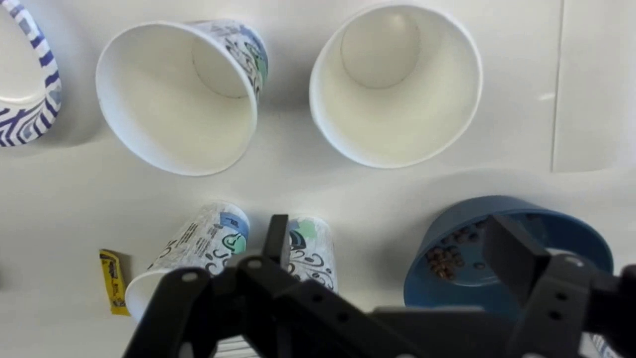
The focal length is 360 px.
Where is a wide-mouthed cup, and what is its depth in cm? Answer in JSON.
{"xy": [398, 85], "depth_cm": 29.5}
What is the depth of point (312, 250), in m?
0.328
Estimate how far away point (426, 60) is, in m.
0.274
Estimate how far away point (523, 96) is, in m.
0.300
